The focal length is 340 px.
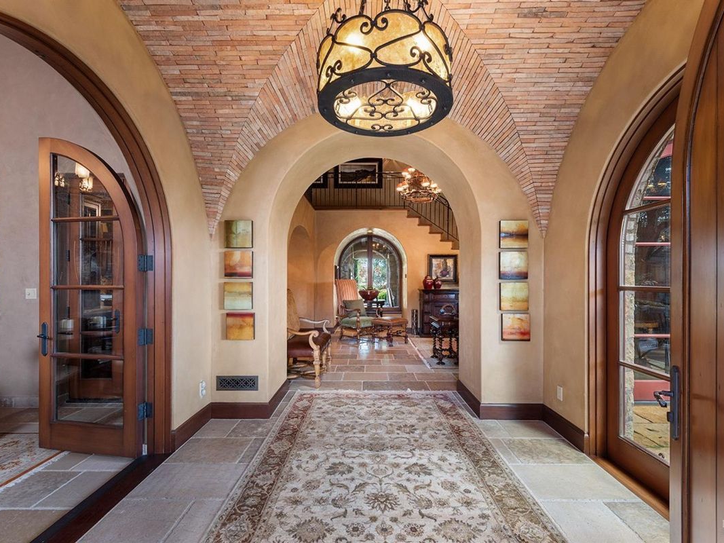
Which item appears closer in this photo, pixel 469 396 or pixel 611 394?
pixel 611 394

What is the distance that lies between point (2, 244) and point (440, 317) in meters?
5.84

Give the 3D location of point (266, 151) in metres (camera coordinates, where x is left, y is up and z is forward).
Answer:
(1.02, 1.28, 3.60)

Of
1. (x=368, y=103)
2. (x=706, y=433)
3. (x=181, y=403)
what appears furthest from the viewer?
(x=181, y=403)

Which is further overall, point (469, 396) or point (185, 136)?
point (469, 396)

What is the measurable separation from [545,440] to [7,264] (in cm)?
583

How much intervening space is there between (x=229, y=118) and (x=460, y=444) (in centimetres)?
348

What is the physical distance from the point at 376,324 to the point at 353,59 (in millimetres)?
6391

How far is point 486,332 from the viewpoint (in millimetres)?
3576

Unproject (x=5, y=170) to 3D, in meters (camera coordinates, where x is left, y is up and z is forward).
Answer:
(3.92, 1.11, 3.69)

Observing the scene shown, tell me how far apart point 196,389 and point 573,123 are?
4243 millimetres

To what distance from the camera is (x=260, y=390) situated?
11.8ft

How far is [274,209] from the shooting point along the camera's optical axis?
12.3 feet

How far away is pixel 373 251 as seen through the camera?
1035 cm

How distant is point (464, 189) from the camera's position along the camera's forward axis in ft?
12.4

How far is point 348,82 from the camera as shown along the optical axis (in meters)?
1.37

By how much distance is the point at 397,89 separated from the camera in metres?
1.92

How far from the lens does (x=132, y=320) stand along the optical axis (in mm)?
2722

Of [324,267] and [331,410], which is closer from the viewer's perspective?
[331,410]

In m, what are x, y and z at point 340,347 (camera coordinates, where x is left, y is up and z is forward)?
(0.45, -1.61, 7.17)

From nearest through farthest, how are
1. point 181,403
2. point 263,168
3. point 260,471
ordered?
point 260,471, point 181,403, point 263,168

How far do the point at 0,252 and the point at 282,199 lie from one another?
313 cm

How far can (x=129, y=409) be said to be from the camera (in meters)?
2.70
